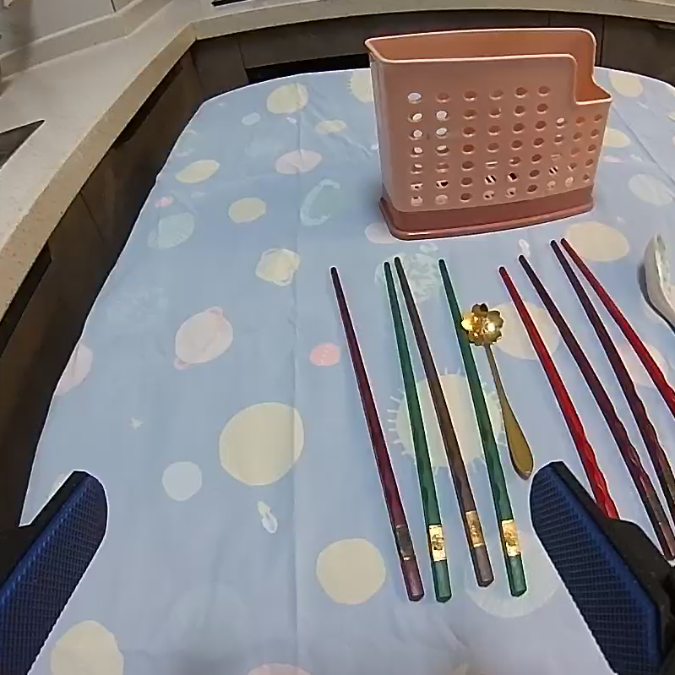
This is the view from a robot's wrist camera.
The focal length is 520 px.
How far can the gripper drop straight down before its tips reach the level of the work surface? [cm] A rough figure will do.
14
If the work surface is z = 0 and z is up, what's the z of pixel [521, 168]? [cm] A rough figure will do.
5
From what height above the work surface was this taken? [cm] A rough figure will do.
26
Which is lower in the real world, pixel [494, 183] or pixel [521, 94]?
pixel [494, 183]
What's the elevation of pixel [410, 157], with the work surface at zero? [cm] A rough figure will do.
7
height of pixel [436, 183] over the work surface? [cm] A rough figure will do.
5
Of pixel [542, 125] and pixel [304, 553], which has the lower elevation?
pixel [304, 553]
